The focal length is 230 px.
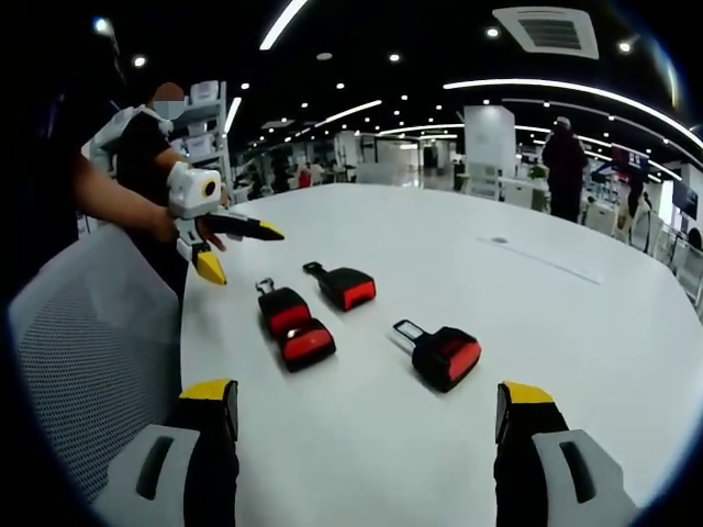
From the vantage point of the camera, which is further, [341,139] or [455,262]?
[341,139]

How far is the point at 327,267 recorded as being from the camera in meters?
0.395

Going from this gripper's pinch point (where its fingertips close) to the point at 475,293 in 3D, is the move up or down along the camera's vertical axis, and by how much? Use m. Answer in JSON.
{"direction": "up", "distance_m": 0.033}

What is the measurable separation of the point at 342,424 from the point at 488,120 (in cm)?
553.3

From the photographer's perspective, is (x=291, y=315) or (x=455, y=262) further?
(x=455, y=262)

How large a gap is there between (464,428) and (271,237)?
33.2 cm

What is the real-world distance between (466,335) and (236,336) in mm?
248

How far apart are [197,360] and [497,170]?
3.957 m

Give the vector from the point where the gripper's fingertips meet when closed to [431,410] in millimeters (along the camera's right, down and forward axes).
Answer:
(53, 46, 29)

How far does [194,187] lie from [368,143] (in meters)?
6.396

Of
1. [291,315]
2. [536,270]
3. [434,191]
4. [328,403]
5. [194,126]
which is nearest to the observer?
[328,403]

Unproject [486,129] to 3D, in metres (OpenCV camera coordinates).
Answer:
(2.705, -3.047, 3.694)

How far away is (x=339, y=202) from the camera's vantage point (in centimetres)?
95.6

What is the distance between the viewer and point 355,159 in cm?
576.0

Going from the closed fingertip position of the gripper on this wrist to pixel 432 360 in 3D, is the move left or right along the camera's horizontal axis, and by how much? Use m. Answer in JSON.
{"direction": "right", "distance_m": 0.056}

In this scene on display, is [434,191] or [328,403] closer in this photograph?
[328,403]

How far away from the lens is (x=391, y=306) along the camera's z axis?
28.4 centimetres

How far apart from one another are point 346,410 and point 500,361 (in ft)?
0.493

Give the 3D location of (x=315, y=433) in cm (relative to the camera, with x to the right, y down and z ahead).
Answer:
(-3.2, 12.0, 14.2)

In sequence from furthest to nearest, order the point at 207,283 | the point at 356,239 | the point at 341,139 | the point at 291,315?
1. the point at 341,139
2. the point at 356,239
3. the point at 207,283
4. the point at 291,315

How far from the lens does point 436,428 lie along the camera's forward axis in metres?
0.138

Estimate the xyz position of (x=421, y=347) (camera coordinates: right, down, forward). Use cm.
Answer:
(5.4, 6.4, 18.8)

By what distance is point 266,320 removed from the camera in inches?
9.31

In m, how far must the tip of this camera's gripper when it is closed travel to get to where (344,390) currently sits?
0.068

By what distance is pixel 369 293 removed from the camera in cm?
28.7

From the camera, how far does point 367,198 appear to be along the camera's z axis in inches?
39.15

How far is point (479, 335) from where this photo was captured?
0.221m
